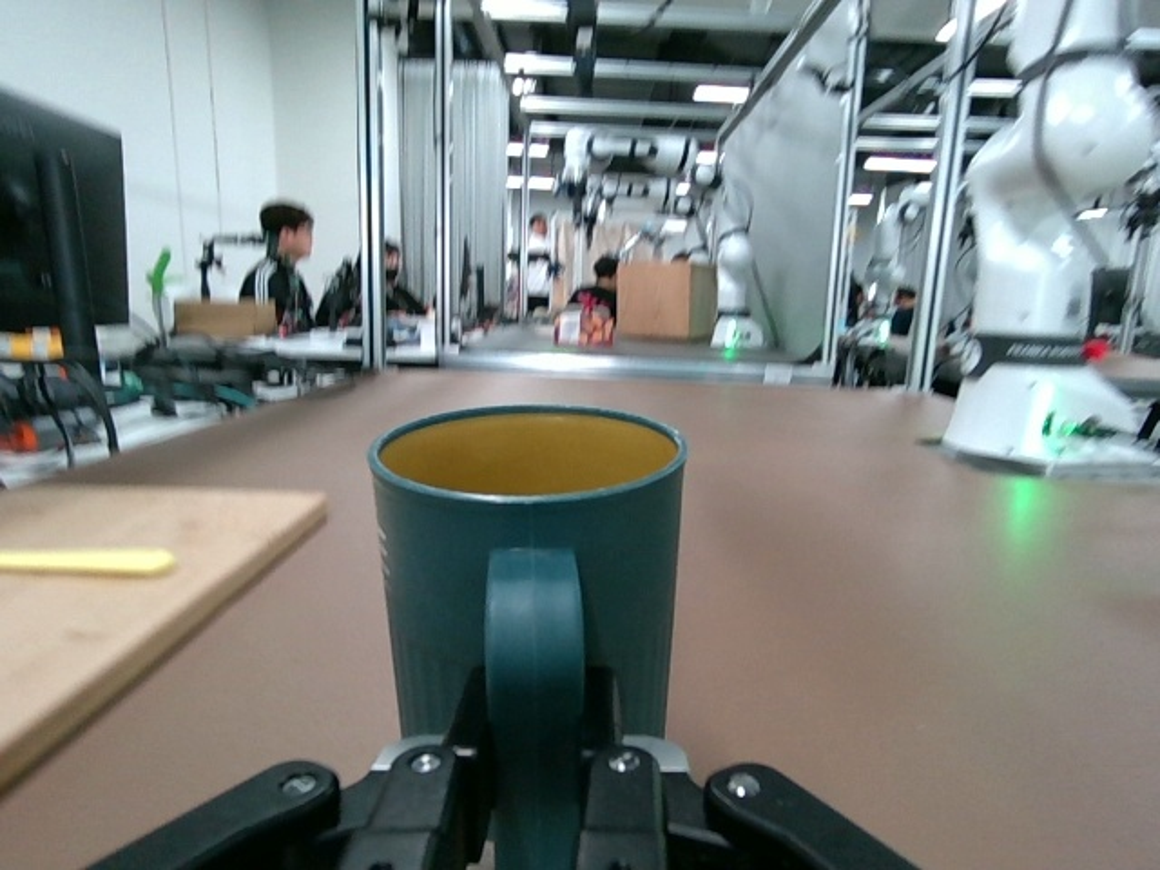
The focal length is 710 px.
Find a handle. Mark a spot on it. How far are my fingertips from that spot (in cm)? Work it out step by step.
Where the fingertips would meet: pixel (541, 708), depth ≈ 16.4 cm
Handle: pixel (533, 629), depth ≈ 12.2 cm
Ahead = object depth - fingertip depth = 12.2 - 16.4 = -4.2 cm
Right of the fingertips ≈ 0.1 cm
Down from the fingertips ≈ -3.0 cm
Total distance = √(ahead² + right² + down²) = √((-4.2)² + 0.1² + (-3.0)²) = 5.2 cm
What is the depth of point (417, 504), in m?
0.145
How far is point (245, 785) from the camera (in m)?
0.110
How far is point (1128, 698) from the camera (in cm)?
31.7
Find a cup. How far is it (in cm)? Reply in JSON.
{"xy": [530, 517], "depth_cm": 13.8}
